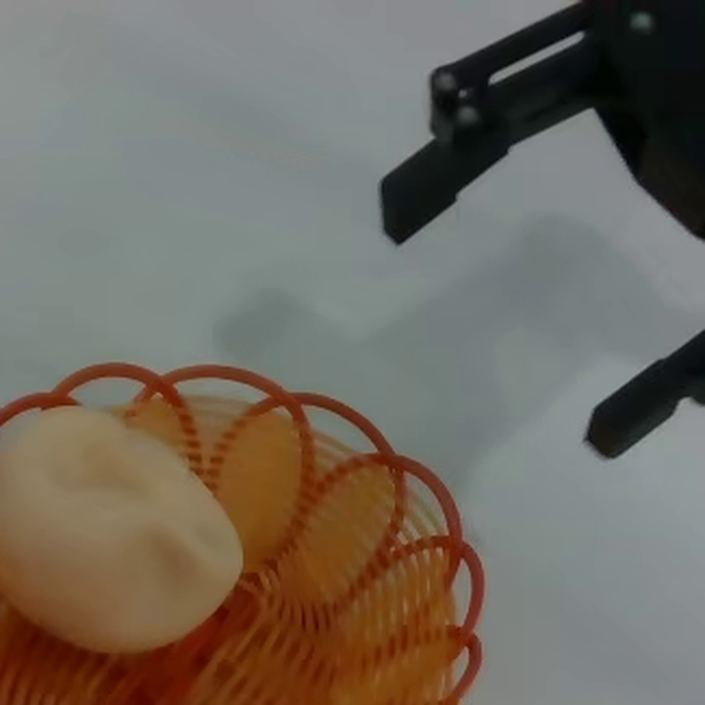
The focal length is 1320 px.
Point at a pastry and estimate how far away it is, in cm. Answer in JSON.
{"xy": [109, 534], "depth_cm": 30.9}
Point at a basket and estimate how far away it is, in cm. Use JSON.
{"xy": [419, 651], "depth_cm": 34.2}
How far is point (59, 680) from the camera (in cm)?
32.8
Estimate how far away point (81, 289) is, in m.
0.457
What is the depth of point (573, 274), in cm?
57.1
